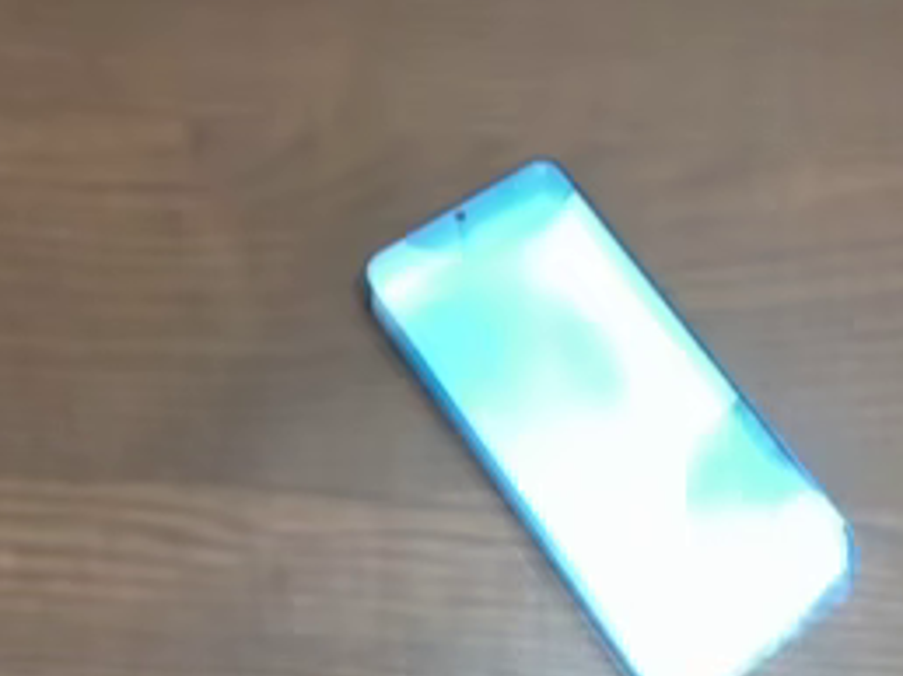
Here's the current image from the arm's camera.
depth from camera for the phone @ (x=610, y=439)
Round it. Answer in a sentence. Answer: Along the camera's viewing axis, the phone @ (x=610, y=439) is 33 centimetres out.
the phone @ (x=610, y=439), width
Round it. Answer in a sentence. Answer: A gripper closing on the phone @ (x=610, y=439) needs an opening of about 7 centimetres.
